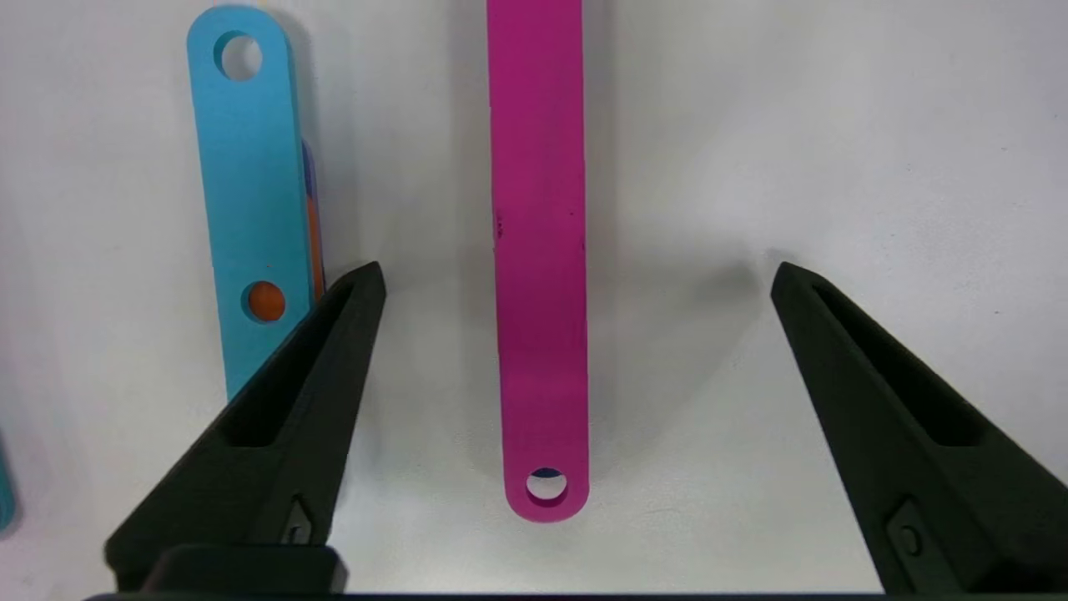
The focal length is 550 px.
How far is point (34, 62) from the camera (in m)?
0.119
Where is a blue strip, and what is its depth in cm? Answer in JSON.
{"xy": [250, 209], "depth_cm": 11.4}
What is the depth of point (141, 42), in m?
0.120
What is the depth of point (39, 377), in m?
0.129
